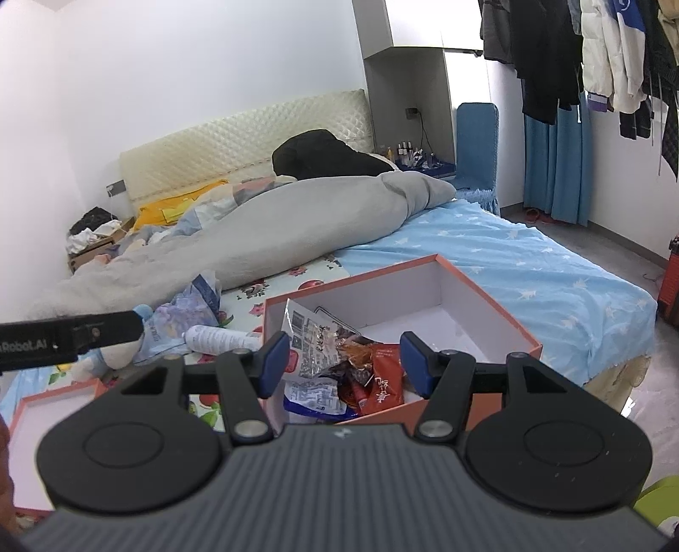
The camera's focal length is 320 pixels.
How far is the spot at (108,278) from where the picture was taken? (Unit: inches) 31.6 in
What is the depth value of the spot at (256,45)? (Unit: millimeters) 1753 mm
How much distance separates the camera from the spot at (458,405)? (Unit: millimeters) 63 mm
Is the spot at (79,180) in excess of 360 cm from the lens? no
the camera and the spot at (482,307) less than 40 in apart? yes
